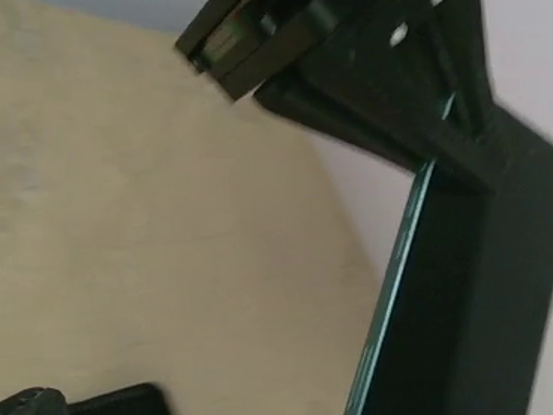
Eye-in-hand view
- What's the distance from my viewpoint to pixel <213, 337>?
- 0.504 metres.
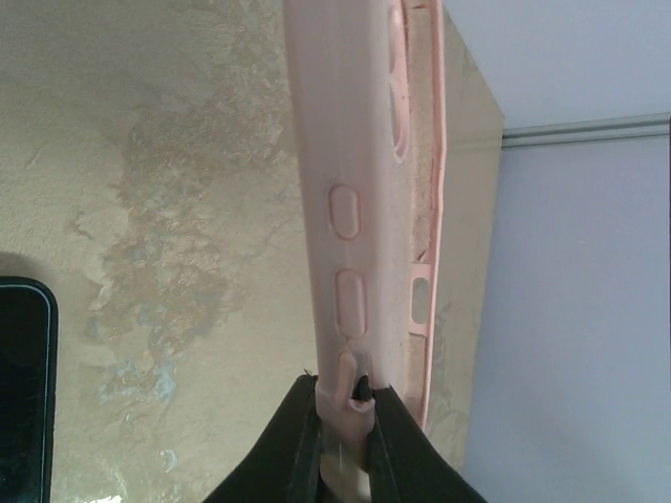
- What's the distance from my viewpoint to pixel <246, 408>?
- 0.272 metres.
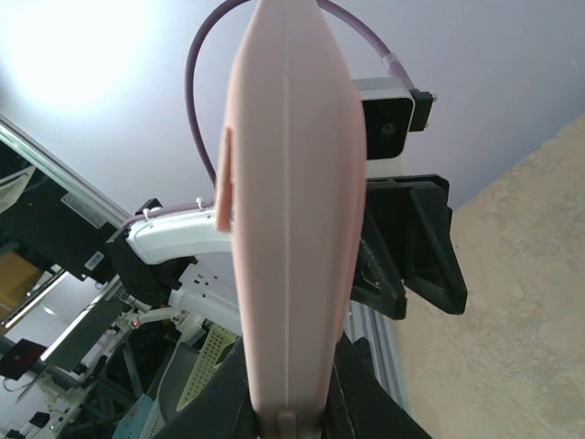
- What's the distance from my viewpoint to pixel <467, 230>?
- 0.637 metres.
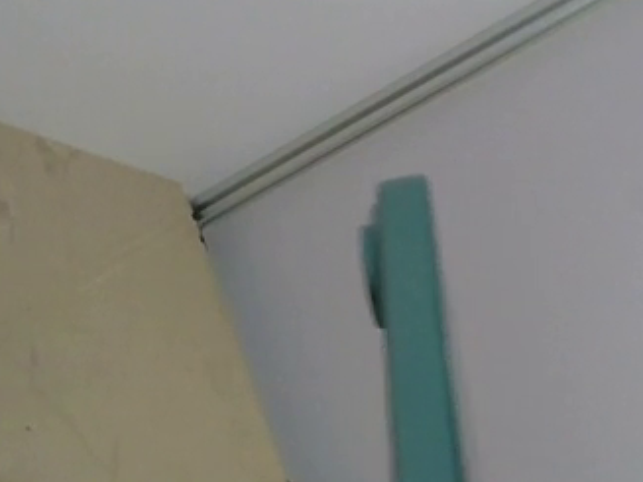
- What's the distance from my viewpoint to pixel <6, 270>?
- 0.602 metres.
